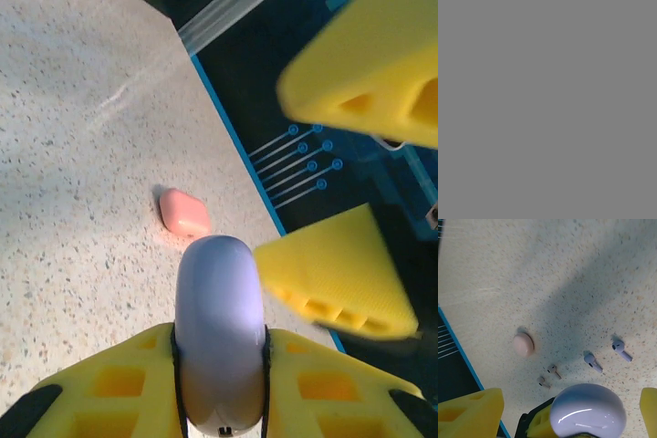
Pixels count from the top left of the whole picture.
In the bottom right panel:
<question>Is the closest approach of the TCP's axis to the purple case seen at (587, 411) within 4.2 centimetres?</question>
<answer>Yep.</answer>
